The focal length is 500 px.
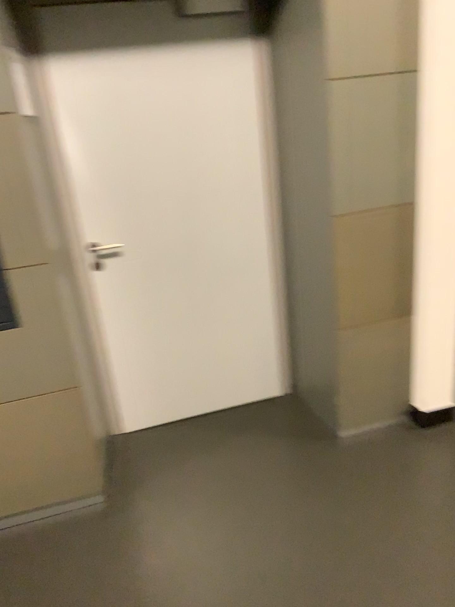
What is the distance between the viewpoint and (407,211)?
80.6 inches

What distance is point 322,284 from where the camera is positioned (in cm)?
218

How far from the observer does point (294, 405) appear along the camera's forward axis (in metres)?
2.71

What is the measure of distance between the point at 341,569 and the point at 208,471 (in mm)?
748

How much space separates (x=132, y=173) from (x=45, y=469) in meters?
1.32

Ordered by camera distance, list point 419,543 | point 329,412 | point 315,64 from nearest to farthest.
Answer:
point 419,543 → point 315,64 → point 329,412

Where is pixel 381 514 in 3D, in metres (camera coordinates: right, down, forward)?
(0.60, 0.85, 1.96)

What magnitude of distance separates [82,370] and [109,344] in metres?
0.43

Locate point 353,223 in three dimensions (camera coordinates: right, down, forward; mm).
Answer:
(527, -307, 2094)

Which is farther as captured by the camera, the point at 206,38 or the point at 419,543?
the point at 206,38

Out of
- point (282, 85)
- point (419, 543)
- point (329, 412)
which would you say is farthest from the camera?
point (329, 412)

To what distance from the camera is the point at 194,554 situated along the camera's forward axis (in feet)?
6.05

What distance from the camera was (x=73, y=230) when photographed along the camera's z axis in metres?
2.08

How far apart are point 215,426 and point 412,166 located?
1.56 metres

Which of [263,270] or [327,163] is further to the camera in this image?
[263,270]

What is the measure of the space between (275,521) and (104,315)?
3.97 feet

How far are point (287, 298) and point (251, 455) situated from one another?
2.58ft

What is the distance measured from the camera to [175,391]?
2.67 metres

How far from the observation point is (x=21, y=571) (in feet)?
6.17

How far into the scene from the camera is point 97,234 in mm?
2303

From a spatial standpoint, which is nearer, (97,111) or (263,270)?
(97,111)

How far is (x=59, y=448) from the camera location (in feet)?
6.76

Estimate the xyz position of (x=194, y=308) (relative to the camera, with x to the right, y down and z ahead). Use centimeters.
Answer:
(-16, 6, 256)
